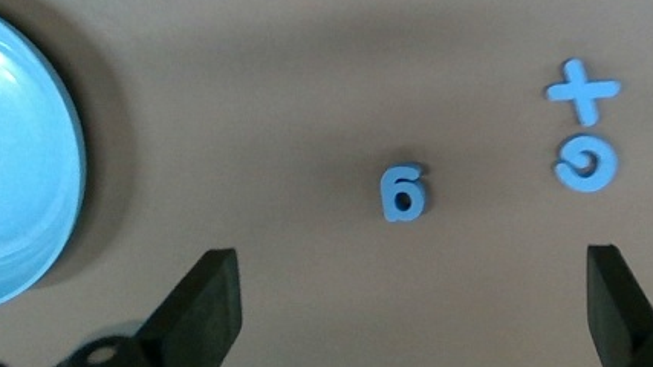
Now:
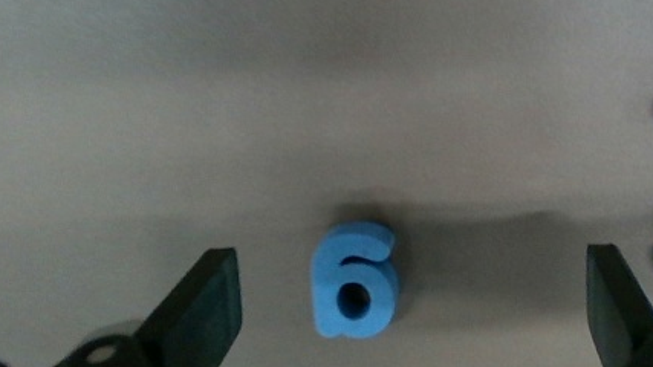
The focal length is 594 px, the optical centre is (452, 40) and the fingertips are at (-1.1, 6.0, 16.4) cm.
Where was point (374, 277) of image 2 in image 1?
[412, 188]
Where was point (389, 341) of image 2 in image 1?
[423, 221]
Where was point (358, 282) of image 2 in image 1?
[404, 191]
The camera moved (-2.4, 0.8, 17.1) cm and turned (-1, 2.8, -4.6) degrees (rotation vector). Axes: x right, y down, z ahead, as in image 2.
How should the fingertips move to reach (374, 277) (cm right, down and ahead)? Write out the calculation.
Same point in image 1: (412, 188)
Lens distortion: small
Corrected for the turn = (412, 188) rotated by (1, -2.8, 4.6) degrees = (372, 173)
Disparity in y = 173 - 277 = -104 px
Pixels from centre = 173 - 40 = 133 px
Depth = (focal length * move down - pixels from centre * move ahead) / disparity = (594 * 0.8 - 133 * 17.1) / (-104) = (475.2 - 2274.3) / (-104) = -1799.1 / (-104) = 17.3 cm
Right of the camera = (x - centre x) * depth / focal length = (374 - 452) * 17.3 / 594 = -2.3 cm
Down from the camera = (y - centre y) * depth / focal length = (277 - 40) * 17.3 / 594 = 6.9 cm
From the fingertips = (right, down, depth) - fingertips = (-2.3, 6.9, 17.3) - (-1.1, 6.0, 16.4) = (-1.2, 0.9, 0.9) cm
Between the fingers? maybe
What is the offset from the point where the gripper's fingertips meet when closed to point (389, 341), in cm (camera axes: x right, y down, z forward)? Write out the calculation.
Same point in image 1: (423, 221)
Lens distortion: small
Corrected for the turn = (423, 221) rotated by (1, -2.8, 4.6) degrees = (380, 206)
Disparity in y = 206 - 341 = -135 px
Pixels from centre = 206 - 40 = 166 px
Depth = (focal length * move down - pixels from centre * move ahead) / disparity = (594 * 0.8 - 166 * 17.1) / (-135) = (475.2 - 2838.6) / (-135) = -2363.4 / (-135) = 17.5 cm
Right of the camera = (x - centre x) * depth / focal length = (389 - 452) * 17.5 / 594 = -1.9 cm
Down from the camera = (y - centre y) * depth / focal length = (341 - 40) * 17.5 / 594 = 8.9 cm
From the fingertips = (right, down, depth) - fingertips = (-1.9, 8.9, 17.5) - (-1.1, 6.0, 16.4) = (-0.8, 2.9, 1.1) cm
Between the fingers? no
